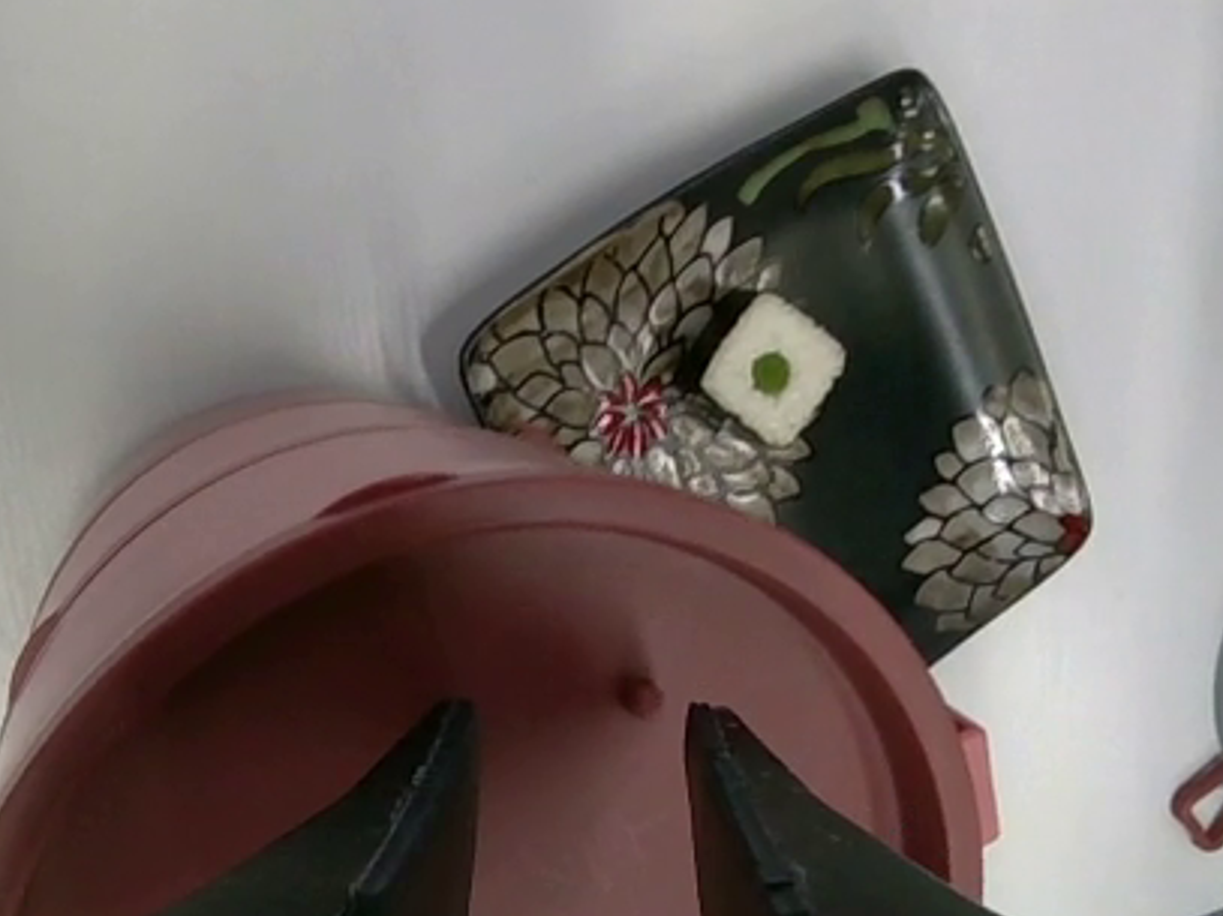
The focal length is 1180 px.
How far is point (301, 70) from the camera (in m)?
0.334
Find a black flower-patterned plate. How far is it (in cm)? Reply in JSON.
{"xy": [933, 479], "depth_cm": 43.2}
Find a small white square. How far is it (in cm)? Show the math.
Pixel: (776, 361)
Endpoints: (739, 418), (813, 319)
Apparent size = sqrt((813 - 739)^2 + (418 - 319)^2) = 124 px
Actual size ≈ 3.9 cm
Distance = focal length * actual size / apparent size = 1180 * 3.9 / 124 = 37.1 cm
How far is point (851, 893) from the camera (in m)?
0.086
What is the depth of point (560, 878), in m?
0.164
